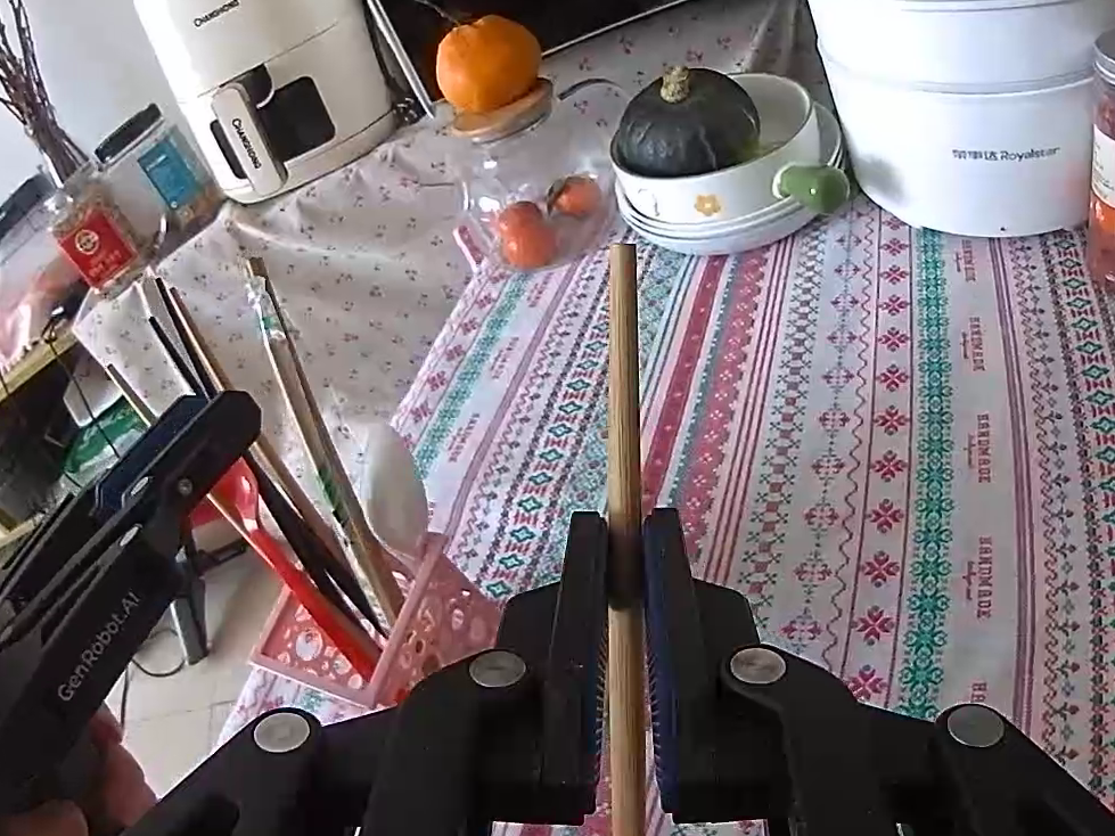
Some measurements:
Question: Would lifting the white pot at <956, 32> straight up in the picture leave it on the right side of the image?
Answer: yes

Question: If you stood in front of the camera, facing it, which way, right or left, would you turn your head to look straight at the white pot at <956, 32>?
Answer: left

